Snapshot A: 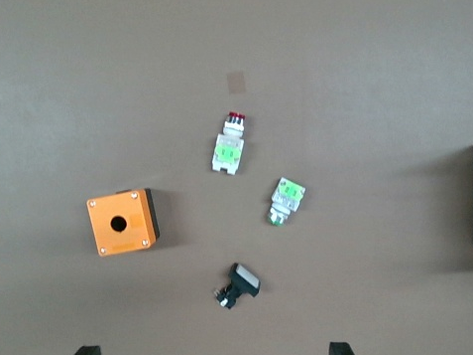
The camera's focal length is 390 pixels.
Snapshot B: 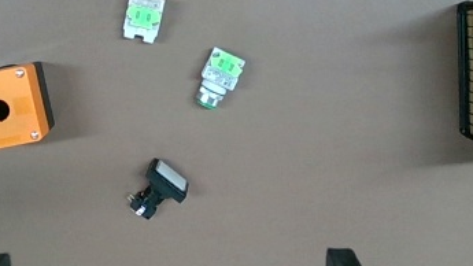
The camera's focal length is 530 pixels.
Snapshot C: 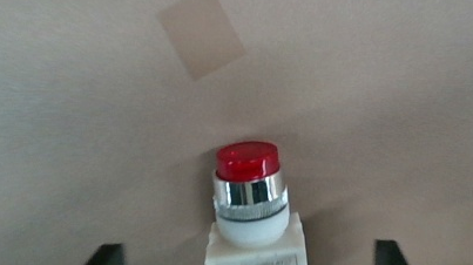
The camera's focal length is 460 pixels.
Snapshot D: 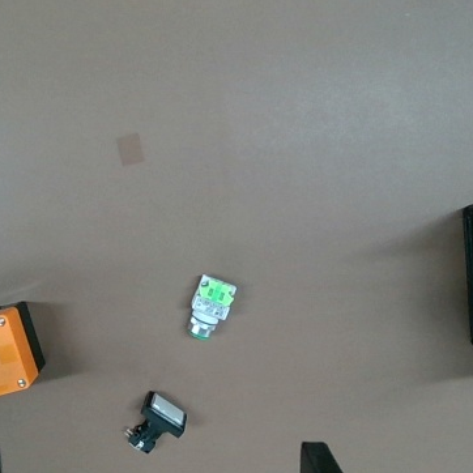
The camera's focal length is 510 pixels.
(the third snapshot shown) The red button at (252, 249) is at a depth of 16.3cm.
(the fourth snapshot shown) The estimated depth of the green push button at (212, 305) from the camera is 52.0cm.
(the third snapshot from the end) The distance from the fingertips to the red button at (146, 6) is 42.0cm.
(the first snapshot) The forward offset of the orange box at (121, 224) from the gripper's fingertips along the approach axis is 35.6cm.
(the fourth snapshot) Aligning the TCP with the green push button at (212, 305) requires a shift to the right.
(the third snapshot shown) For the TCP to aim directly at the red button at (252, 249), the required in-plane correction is 0.0cm to the right and 0.3cm up.
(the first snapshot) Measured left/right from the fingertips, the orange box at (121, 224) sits 15.3cm to the left.
